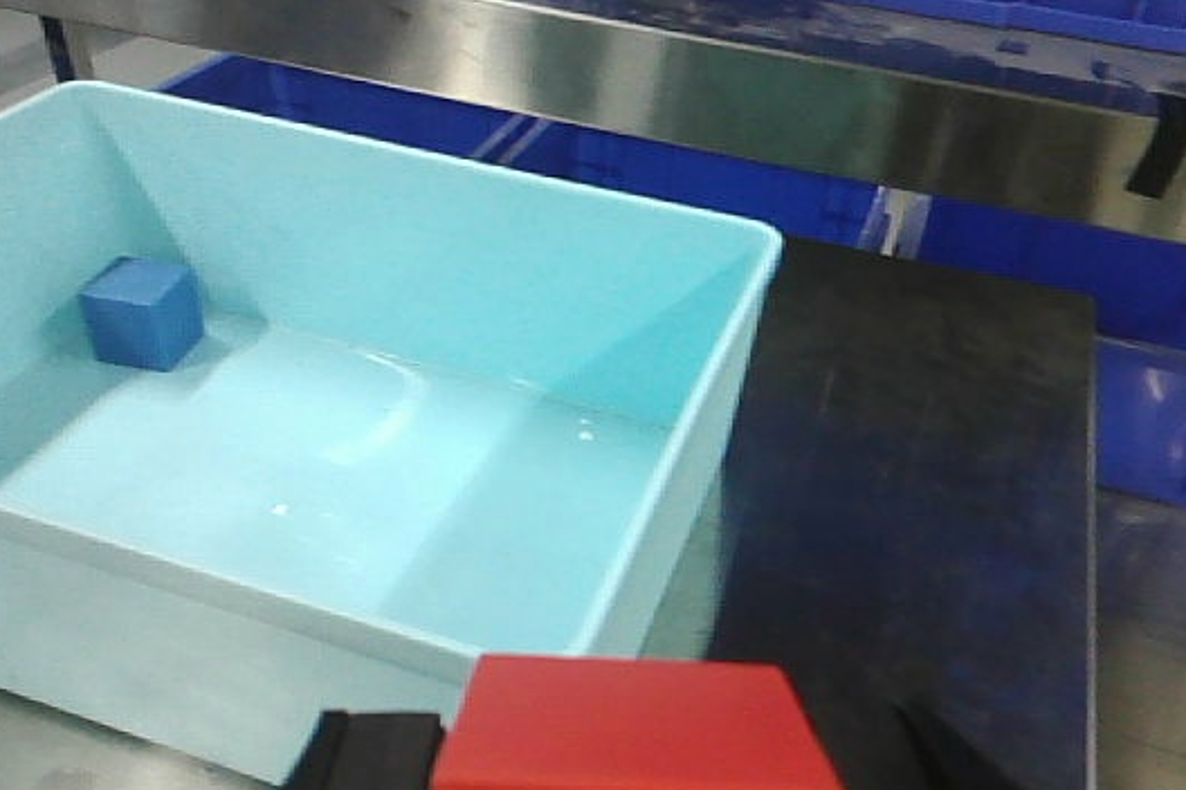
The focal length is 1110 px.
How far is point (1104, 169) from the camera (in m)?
0.544
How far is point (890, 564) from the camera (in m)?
0.430
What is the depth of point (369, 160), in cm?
45.5
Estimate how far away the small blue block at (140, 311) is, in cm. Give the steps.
Actual size ~ 5.0 cm
Edge pixels: (140, 256), (140, 369)
Size in the image = 369 - 256 = 113 px
Distance = focal length * actual size / size in the image = 1110 * 5.0 / 113 = 49.1 cm
